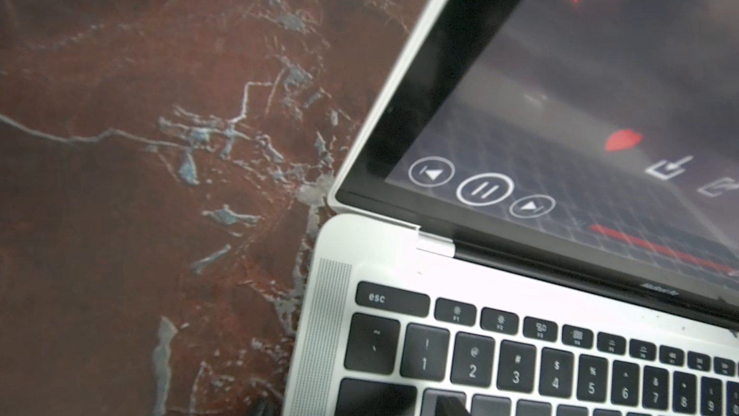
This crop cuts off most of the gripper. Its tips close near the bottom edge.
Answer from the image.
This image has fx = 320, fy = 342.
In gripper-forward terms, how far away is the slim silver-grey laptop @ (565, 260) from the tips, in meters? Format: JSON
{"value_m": 0.031}
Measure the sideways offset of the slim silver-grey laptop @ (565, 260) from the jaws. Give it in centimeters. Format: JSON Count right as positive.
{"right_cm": 7.2}
